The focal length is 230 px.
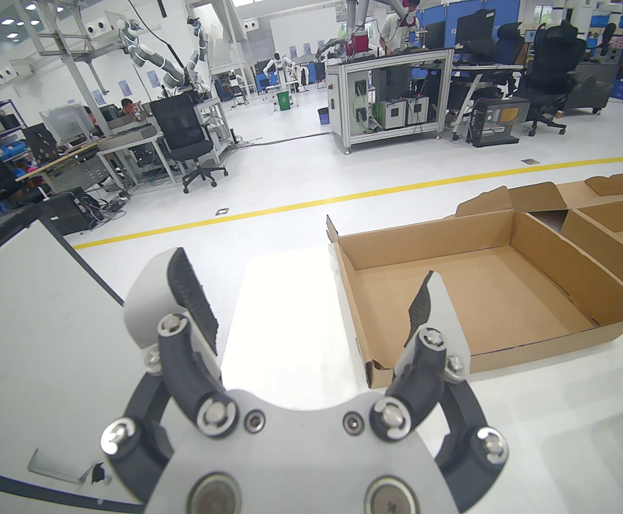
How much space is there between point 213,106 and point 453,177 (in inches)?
147.53

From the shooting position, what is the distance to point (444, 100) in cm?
264.1

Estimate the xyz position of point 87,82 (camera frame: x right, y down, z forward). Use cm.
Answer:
(-362.7, -298.3, 351.6)

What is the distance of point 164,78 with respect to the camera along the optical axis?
9.469 ft

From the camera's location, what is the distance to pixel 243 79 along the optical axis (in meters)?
6.083

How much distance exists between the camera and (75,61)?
2.924 metres

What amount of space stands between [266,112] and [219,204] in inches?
171.89

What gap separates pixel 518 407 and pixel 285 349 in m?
0.274

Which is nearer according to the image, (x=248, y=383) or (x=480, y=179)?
(x=248, y=383)

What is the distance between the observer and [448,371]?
0.255 ft

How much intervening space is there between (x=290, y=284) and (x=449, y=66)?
339.6 cm

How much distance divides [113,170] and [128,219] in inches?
47.71

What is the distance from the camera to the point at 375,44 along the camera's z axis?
2786mm

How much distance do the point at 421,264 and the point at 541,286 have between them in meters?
0.172

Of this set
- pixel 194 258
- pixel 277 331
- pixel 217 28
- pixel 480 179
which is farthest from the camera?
pixel 217 28

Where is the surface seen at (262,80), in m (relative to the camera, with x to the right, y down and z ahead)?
(-1.148, -5.046, 6.311)

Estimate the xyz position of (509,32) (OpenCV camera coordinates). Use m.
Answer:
(2.597, -2.874, 2.531)

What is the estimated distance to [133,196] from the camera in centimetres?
310.0

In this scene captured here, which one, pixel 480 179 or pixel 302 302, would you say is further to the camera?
pixel 480 179

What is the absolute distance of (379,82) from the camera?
9.314 feet

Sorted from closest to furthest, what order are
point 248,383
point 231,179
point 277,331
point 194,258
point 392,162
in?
point 248,383, point 277,331, point 194,258, point 392,162, point 231,179

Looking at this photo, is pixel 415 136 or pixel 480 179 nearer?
pixel 480 179

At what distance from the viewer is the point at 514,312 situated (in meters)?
0.304
